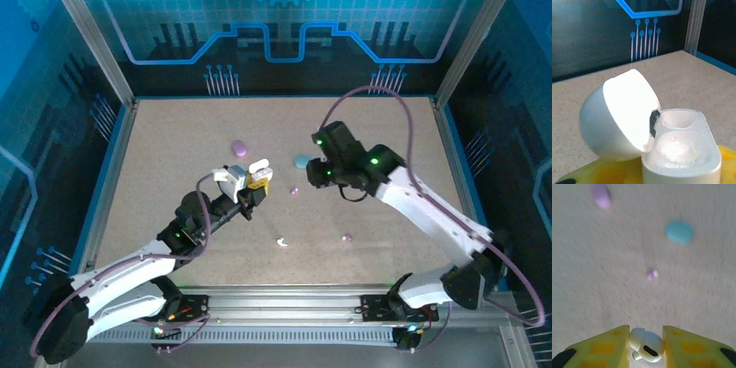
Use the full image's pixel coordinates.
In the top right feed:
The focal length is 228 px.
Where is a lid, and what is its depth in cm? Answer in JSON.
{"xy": [617, 118], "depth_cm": 4.9}
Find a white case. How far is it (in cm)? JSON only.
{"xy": [681, 164], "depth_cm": 5.4}
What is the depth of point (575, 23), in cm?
58.3
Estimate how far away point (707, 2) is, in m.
0.851
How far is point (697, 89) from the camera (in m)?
0.649
